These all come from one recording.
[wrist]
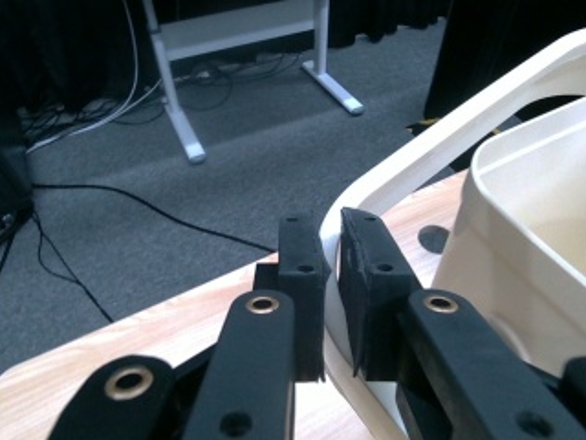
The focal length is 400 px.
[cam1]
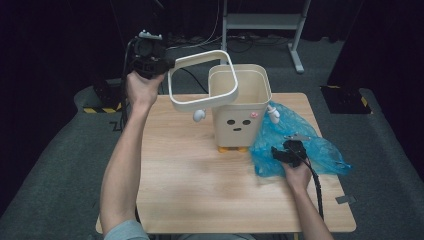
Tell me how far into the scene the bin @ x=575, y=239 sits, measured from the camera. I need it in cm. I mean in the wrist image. 30.3 cm
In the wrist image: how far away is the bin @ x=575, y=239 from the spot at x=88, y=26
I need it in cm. 189.2 cm
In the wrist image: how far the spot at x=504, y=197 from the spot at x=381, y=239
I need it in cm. 19.6 cm
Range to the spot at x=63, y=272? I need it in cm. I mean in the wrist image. 124.8 cm
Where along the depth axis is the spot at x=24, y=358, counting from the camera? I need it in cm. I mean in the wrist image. 106.2 cm
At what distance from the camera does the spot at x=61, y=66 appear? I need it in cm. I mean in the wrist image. 167.6 cm
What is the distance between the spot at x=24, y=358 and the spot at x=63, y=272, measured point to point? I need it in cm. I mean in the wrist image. 28.1 cm
